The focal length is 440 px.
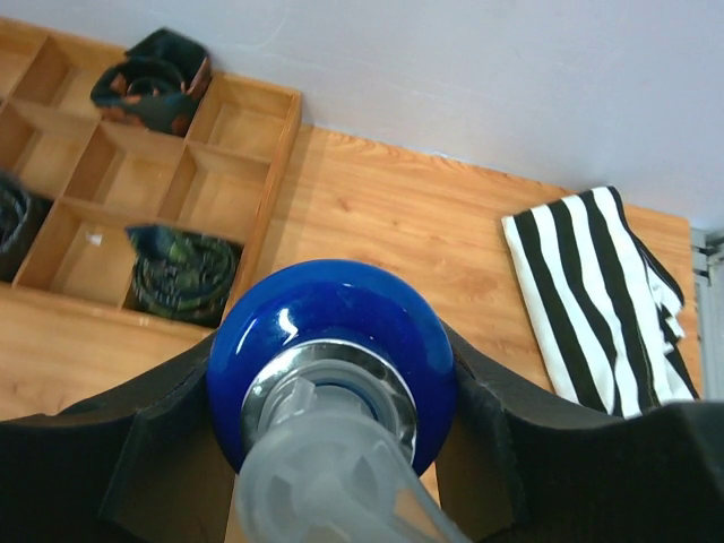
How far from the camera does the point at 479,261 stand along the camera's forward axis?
46.1 centimetres

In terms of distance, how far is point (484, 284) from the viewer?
0.45 meters

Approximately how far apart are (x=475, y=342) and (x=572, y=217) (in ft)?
0.54

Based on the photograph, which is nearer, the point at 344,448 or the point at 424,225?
the point at 344,448

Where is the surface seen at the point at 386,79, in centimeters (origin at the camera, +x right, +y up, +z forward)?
(2.6, 17.8, 41.3)

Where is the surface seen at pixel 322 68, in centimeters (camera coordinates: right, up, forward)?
(-3.4, 18.9, 41.5)

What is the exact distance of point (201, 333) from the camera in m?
0.36

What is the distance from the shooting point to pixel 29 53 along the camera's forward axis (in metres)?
0.46

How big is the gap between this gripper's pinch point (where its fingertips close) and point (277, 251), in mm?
300

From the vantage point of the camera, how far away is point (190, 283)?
13.76 inches

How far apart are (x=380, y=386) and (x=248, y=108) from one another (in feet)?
1.48

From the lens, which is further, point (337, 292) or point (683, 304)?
point (683, 304)

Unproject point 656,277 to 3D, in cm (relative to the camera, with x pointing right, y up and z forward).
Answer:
(30.8, -1.0, 45.1)

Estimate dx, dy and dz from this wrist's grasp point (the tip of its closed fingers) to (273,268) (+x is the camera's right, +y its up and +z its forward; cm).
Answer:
(-7.7, 1.9, 28.2)

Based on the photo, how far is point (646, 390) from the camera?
1.369ft

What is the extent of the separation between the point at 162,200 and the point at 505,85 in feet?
1.06

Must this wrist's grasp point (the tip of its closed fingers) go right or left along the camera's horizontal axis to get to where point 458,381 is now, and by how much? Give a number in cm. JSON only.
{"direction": "right", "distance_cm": 2.8}

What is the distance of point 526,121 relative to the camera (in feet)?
1.39

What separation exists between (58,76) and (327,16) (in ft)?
0.99

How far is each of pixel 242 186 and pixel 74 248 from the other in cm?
16.7

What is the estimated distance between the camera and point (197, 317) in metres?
0.36

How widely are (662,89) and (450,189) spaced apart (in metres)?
0.20

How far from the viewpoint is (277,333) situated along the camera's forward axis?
100 millimetres

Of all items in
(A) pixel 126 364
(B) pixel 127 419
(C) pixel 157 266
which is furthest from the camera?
(A) pixel 126 364

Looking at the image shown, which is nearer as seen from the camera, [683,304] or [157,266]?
[157,266]

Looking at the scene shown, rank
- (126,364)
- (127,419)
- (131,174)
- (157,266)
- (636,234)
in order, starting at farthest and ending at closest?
(636,234)
(131,174)
(126,364)
(157,266)
(127,419)

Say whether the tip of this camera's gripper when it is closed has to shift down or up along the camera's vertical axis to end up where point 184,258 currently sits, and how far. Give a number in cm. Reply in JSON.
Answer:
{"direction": "up", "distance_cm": 2.8}
